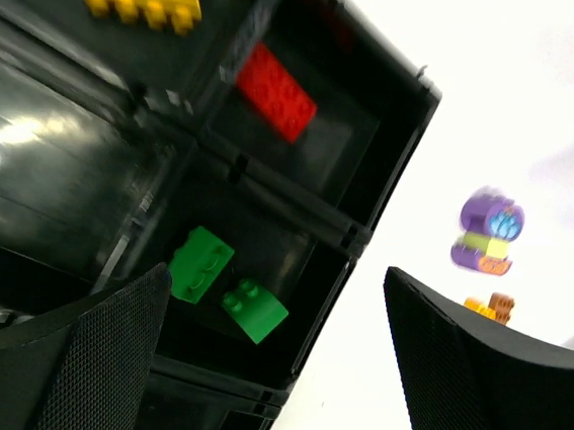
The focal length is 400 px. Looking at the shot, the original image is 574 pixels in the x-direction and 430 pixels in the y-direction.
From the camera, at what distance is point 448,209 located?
0.411m

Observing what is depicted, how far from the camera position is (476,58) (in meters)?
0.394

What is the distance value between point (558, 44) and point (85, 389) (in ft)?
1.821

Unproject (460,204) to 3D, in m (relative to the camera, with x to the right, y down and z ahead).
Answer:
(0.184, -0.011, 0.418)

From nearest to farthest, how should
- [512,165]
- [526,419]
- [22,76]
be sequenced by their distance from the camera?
[526,419] < [22,76] < [512,165]

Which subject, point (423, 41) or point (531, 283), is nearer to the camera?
point (423, 41)

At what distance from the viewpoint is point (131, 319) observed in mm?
116

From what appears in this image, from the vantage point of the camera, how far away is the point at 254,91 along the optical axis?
0.274 metres

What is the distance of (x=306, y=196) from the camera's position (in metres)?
0.244

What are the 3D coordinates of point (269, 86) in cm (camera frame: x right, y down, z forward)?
(-1.2, -8.9, 27.7)

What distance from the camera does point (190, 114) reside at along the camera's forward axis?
19.9 cm

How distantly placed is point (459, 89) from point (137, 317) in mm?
378

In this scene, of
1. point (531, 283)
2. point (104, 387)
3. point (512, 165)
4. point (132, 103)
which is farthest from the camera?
point (531, 283)

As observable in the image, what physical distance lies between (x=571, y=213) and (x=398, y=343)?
1.712 ft

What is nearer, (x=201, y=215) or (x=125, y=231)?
(x=125, y=231)

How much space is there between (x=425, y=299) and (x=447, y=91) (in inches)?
13.24

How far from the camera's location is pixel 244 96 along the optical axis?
279 millimetres

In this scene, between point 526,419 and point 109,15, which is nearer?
point 526,419

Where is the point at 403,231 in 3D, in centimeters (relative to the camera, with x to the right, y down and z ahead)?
(11.4, 1.6, 38.8)

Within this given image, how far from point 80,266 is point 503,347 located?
25.6 cm

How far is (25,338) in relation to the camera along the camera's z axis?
0.081 meters

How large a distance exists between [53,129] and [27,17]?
0.285ft

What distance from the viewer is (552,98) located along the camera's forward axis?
458mm
